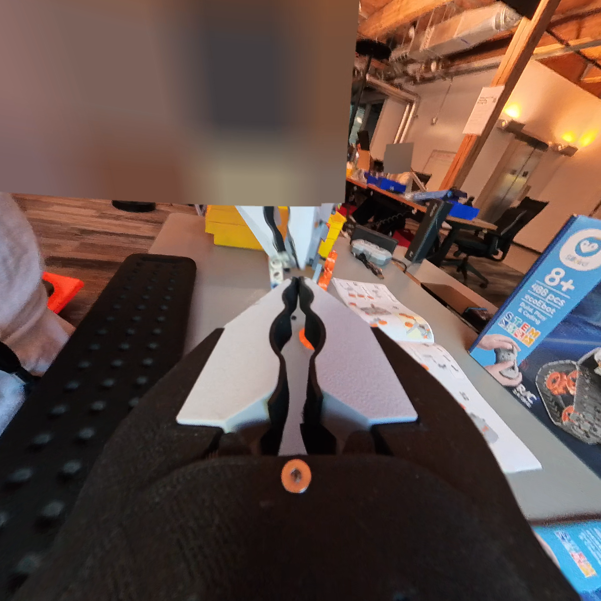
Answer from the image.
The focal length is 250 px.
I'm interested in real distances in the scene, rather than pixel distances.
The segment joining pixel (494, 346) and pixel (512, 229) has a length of 118.0 in.
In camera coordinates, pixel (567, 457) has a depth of 10.9 in.
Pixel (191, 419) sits 2.5 in from the camera.
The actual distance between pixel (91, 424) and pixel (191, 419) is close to 6.8 in.
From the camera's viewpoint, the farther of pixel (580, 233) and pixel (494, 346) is pixel (494, 346).
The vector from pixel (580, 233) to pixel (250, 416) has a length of 16.2 in.
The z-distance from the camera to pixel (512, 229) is 101.1 in.
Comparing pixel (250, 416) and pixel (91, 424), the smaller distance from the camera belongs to pixel (250, 416).
